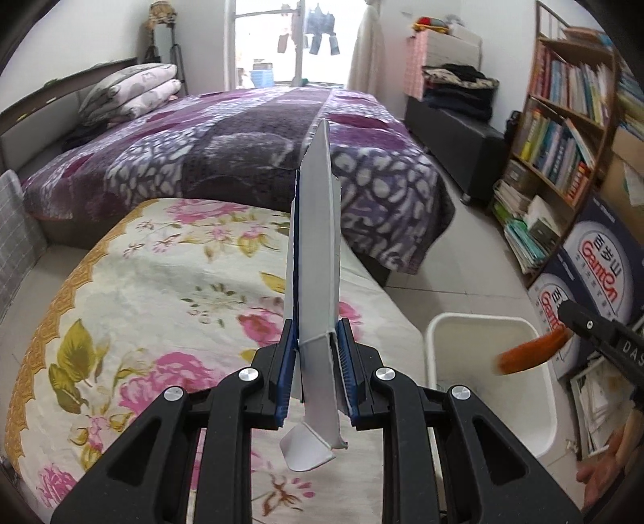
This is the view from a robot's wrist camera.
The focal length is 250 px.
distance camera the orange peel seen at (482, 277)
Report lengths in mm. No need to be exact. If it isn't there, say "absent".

absent

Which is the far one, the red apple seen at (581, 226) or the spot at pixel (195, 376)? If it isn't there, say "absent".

absent

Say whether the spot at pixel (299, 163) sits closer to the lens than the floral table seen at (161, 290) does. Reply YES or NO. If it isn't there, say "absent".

NO

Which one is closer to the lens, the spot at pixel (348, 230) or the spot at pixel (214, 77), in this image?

the spot at pixel (348, 230)

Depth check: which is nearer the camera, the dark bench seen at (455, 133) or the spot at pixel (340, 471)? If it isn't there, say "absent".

the spot at pixel (340, 471)

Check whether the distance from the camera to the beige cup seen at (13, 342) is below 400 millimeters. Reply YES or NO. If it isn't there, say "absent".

absent

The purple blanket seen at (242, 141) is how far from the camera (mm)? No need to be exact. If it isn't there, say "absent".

462 millimeters

